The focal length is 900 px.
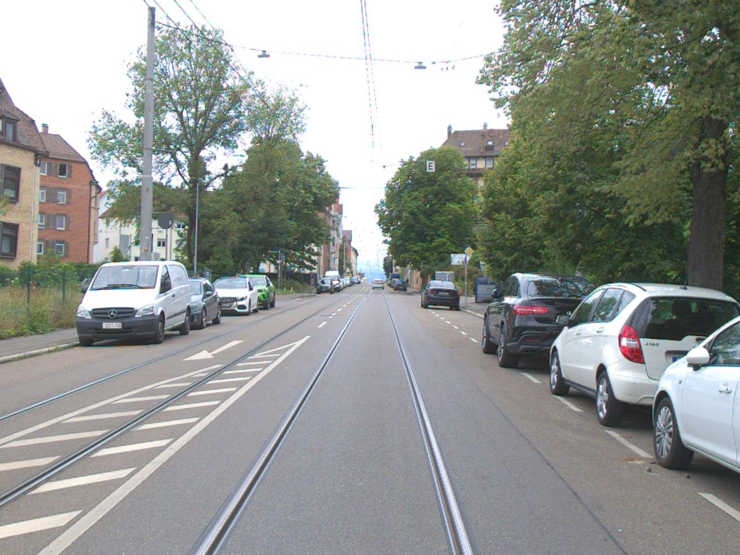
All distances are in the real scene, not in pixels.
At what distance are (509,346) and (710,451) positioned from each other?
8879 mm

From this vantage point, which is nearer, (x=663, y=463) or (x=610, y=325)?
(x=663, y=463)

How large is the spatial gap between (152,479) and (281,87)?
66.4 meters

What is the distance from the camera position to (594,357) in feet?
36.5

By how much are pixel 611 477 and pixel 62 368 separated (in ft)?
33.4

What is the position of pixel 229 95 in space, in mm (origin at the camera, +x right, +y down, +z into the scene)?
(-10959, -13540, 69915)

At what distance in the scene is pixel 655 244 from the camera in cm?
2681

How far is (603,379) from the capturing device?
10.7 metres

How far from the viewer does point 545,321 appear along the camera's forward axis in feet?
51.1

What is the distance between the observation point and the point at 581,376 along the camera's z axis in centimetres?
1174

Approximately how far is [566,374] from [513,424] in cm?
320

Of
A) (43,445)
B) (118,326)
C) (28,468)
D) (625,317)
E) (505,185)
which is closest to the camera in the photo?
(28,468)

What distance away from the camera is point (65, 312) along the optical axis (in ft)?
82.9

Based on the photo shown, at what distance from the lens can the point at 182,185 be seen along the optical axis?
219 ft

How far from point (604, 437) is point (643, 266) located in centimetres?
1813

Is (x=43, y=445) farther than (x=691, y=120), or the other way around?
(x=691, y=120)

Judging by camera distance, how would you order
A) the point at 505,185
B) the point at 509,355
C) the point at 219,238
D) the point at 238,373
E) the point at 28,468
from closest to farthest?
the point at 28,468, the point at 238,373, the point at 509,355, the point at 505,185, the point at 219,238

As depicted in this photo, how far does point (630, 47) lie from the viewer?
41.7ft

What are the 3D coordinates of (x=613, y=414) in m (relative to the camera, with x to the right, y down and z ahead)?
(2.74, 1.47, 10.22)

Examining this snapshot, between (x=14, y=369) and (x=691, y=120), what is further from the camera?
(x=691, y=120)

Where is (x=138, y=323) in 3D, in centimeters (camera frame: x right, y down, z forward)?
(-514, 96, 1990)

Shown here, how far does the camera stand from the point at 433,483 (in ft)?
22.1

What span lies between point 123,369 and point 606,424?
7.68 m
